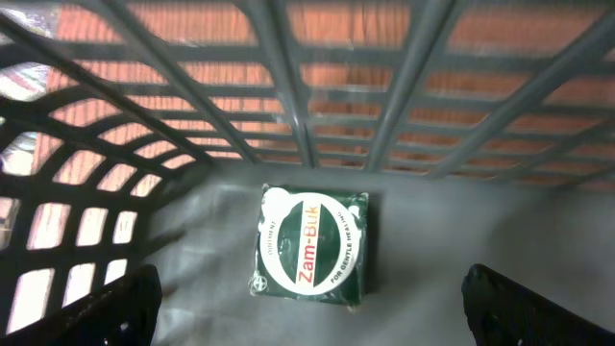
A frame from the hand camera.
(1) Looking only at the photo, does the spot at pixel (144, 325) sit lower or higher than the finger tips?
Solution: lower
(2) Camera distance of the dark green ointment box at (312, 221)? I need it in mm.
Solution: 176
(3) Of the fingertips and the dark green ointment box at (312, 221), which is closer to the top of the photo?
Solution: the dark green ointment box at (312, 221)
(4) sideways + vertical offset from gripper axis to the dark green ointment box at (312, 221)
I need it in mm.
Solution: right by 2; down by 30
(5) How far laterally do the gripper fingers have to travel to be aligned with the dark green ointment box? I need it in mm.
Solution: right by 2
